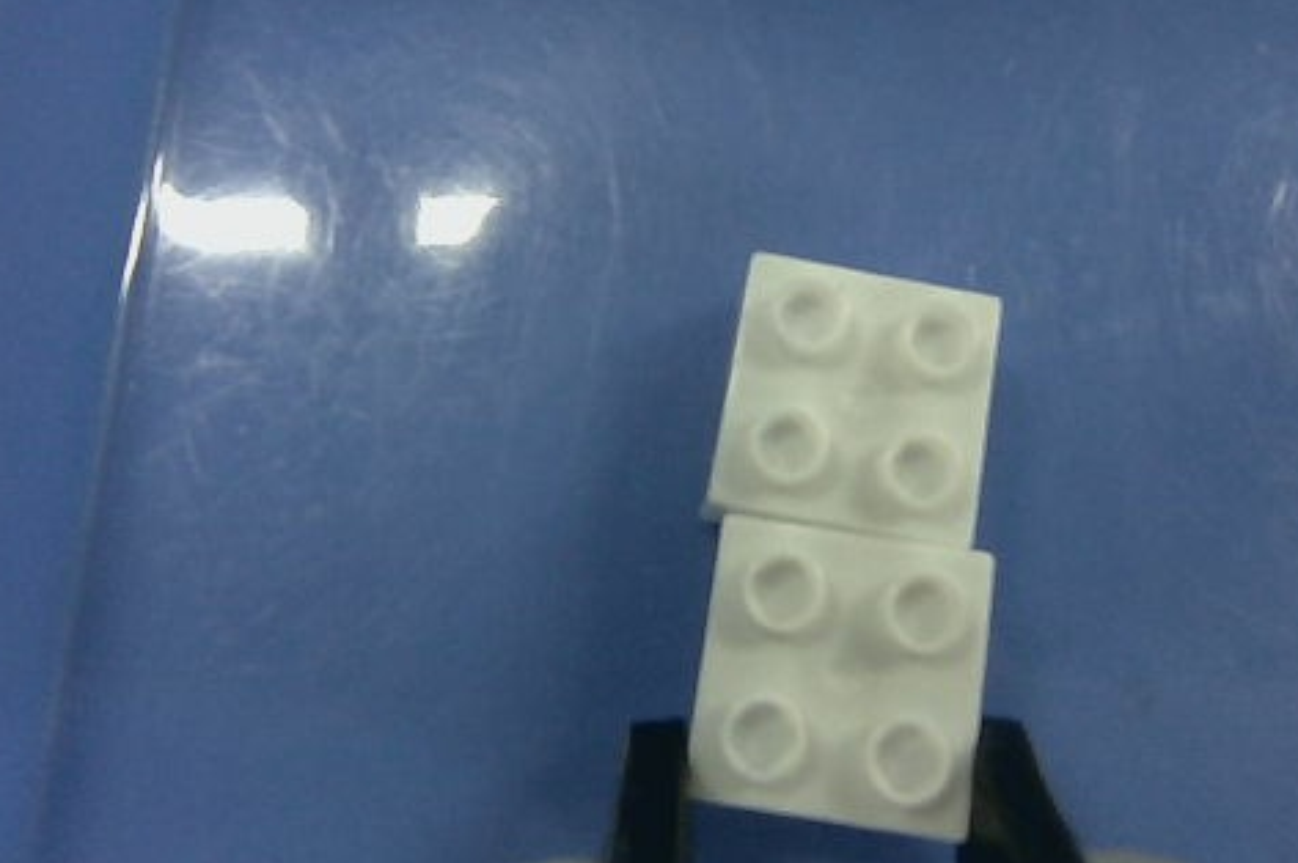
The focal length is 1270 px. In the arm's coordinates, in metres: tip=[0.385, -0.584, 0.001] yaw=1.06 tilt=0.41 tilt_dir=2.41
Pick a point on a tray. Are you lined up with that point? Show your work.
Tray: at (9, 284)
Going straight down, the gripper lands at: (825, 809)
Error right in the image ~ -0.100 m
Error up in the image ~ 0.062 m
Image right, in the arm's axes = (cos(yaw), sin(yaw)) = (cos(1.06), sin(1.06)) = (0.489, 0.872)
Image up, in the arm's axes = (-sin(yaw), cos(yaw)) = (-0.872, 0.489)
Move = error right * image right + error up * image up = -0.100 * (0.489, 0.872) + 0.062 * (-0.872, 0.489) = (-0.103, -0.057) m
Target = tip + move = (0.385, -0.584) + (-0.103, -0.057) = (0.282, -0.641) m
Length of the move = sqrt((-0.103)**2 + (-0.057)**2) = 0.118 m
Lined up (within 0.02 m)? 0.118 >= 0.02, so no
